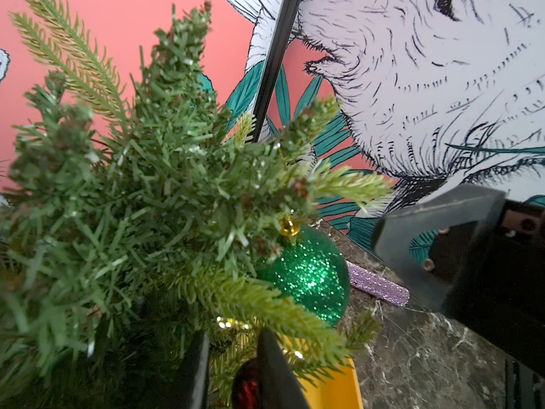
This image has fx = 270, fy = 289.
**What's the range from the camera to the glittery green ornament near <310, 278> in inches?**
5.5

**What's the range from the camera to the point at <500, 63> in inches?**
20.4

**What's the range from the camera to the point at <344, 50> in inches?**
25.5

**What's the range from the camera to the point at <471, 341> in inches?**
23.7

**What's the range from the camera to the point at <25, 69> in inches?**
12.6

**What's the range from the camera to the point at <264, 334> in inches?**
3.6

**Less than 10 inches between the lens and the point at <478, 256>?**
Yep.

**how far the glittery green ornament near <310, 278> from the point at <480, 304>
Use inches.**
3.4

